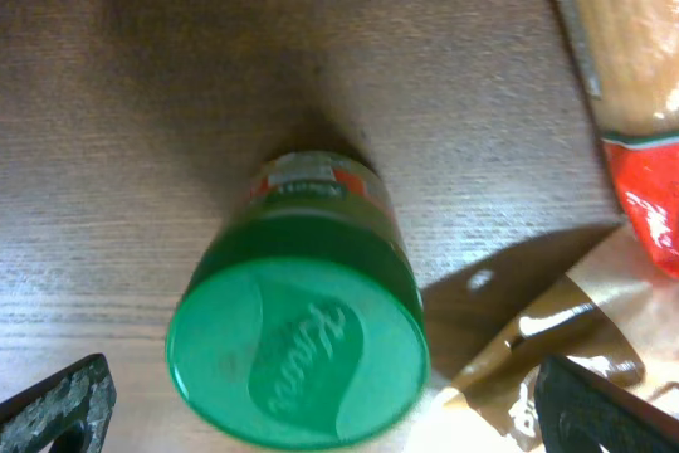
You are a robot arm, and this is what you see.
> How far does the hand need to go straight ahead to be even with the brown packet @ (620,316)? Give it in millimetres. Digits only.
59
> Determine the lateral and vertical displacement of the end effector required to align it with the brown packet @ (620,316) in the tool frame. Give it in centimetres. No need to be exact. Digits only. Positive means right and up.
(12, -3)
